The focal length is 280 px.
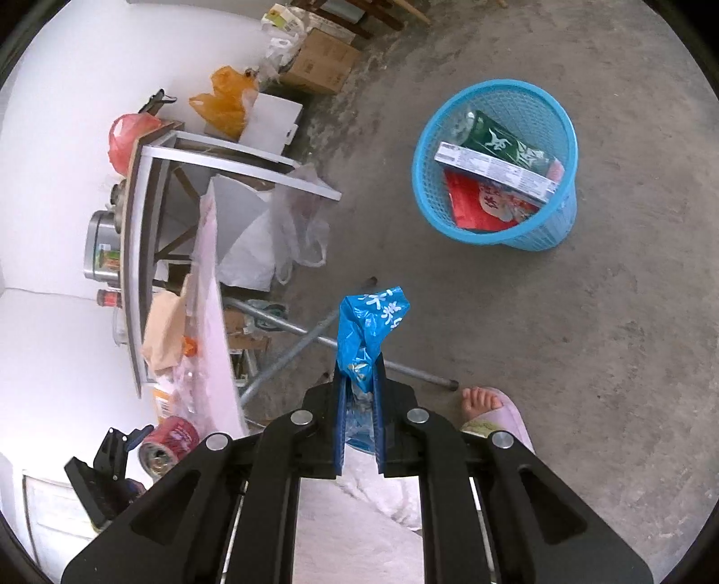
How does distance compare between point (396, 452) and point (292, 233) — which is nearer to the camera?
point (396, 452)

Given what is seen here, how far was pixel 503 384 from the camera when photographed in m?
0.43

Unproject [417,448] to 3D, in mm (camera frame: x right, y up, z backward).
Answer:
(16, -41, -66)

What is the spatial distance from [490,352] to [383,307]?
437 millimetres

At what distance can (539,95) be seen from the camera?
20.9 cm

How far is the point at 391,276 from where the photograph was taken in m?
0.70

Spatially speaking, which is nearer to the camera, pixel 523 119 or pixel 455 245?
pixel 523 119

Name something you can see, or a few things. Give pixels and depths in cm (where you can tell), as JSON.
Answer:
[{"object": "metal pot", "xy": [101, 244]}, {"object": "cardboard box", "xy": [323, 61], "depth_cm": 92.3}, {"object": "blue trash basket", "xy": [557, 224], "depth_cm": 29.2}, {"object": "floor", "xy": [584, 315], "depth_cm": 32.5}, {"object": "blue wrapper", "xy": [370, 328], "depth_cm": 10.5}, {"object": "side table", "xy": [134, 234], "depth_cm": 64.9}]

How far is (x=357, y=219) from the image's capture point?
0.84 meters

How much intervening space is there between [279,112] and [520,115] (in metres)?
1.39

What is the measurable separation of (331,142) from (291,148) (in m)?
0.51

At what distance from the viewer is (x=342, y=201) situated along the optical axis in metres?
0.92

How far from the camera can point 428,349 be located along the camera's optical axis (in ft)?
1.92

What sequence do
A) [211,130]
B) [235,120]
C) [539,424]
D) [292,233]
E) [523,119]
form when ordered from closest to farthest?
1. [523,119]
2. [539,424]
3. [292,233]
4. [235,120]
5. [211,130]

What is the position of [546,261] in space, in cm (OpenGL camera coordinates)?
(32.0, 6.0, -38.6)

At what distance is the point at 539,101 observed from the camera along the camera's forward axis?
22.0 cm

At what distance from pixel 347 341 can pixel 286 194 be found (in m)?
1.10

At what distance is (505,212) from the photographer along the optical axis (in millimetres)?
365
